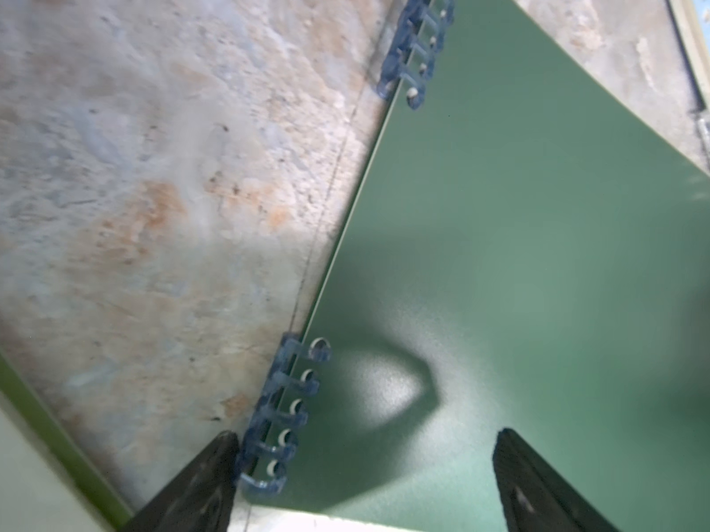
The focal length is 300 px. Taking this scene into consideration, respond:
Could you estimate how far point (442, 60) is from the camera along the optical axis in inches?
4.34

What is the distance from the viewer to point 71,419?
8.9cm

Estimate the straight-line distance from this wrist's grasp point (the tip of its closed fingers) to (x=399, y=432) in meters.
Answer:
0.02

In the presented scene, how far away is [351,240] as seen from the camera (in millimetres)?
105

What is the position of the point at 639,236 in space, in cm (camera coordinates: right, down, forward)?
(13.5, -1.3, 13.5)

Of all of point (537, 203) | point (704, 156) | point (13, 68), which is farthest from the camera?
point (704, 156)

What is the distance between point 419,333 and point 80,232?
11.0 cm

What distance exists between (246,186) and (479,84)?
0.09 metres

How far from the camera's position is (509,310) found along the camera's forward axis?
0.12 m

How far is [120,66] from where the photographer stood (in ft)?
0.29

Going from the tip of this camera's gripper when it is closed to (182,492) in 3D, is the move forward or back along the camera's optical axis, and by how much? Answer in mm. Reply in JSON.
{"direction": "back", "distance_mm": 24}

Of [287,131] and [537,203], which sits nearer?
[287,131]

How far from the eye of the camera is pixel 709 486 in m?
0.15

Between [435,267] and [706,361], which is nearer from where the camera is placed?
[435,267]

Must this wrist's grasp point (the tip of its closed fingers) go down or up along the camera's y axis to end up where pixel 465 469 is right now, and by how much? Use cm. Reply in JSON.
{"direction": "down", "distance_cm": 2.4}

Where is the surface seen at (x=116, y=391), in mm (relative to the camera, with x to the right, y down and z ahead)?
(-71, 35, 92)

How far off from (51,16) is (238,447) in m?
0.13

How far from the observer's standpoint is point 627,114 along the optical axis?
132mm

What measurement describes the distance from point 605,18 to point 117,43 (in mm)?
186

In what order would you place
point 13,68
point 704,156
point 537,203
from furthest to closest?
point 704,156 > point 537,203 > point 13,68

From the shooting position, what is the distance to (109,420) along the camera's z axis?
0.300ft

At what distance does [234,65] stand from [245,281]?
6.4 centimetres

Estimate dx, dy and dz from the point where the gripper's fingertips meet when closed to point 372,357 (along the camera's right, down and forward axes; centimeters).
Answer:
(0.2, -2.1, 1.3)

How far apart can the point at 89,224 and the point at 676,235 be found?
0.24m

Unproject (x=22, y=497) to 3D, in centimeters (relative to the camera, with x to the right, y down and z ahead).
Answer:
(-9.4, 6.1, 8.7)

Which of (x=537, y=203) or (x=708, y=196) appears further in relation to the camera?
(x=708, y=196)

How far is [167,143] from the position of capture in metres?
0.09
